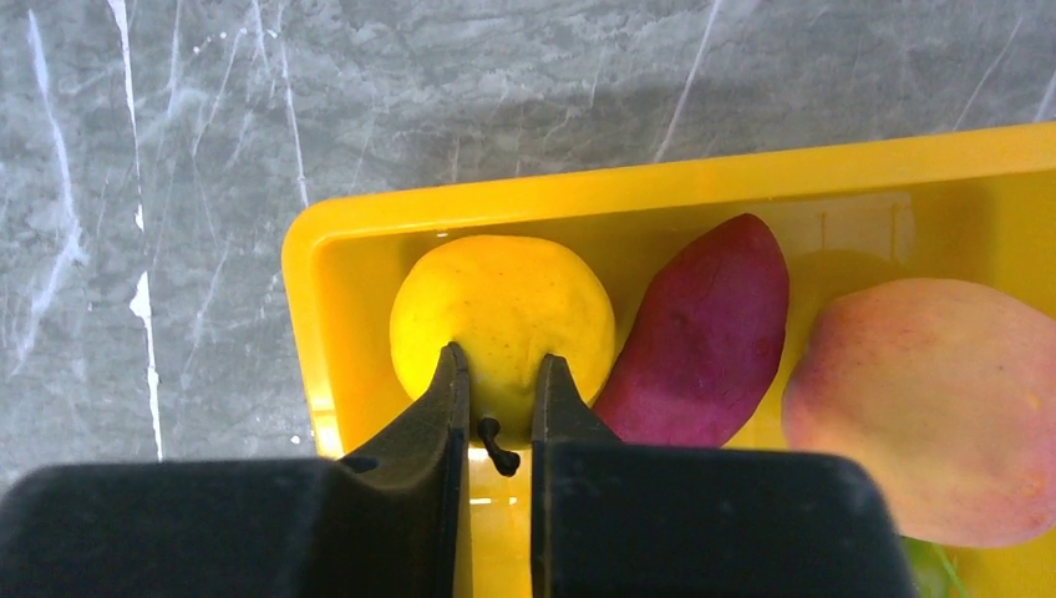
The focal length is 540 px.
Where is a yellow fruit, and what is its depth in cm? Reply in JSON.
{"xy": [503, 295], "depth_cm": 14.4}
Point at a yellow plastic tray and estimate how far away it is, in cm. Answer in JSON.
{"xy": [925, 206], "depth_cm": 19.3}
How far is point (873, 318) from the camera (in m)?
0.157
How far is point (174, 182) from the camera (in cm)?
22.6
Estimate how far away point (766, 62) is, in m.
0.191
